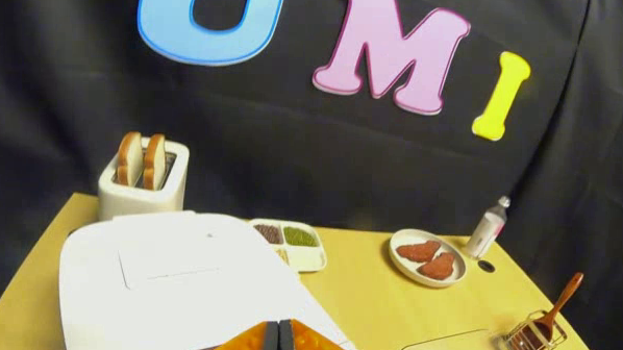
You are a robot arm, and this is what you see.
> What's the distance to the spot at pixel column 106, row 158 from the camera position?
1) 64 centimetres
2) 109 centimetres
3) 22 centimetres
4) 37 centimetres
1
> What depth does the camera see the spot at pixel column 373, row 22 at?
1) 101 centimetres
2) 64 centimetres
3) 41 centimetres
2
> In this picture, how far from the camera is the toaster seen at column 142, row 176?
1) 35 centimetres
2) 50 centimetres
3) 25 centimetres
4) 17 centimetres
2
